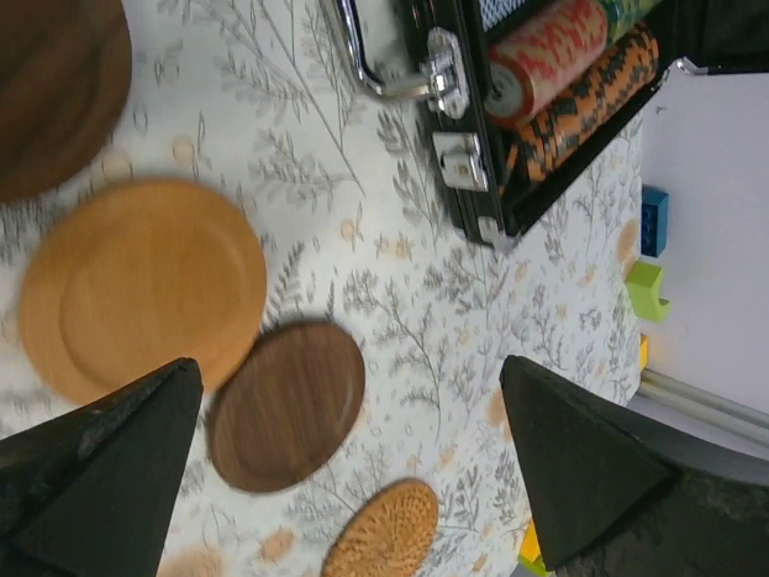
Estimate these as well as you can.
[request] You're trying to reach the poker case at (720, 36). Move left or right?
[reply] Right
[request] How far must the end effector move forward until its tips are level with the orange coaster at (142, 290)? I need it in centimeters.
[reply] Approximately 4.2cm
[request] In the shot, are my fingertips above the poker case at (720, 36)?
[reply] Nope
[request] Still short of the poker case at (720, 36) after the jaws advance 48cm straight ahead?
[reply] Nope
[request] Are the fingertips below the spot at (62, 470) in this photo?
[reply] Nope
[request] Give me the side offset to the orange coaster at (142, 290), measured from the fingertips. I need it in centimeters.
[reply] Left 7.4cm
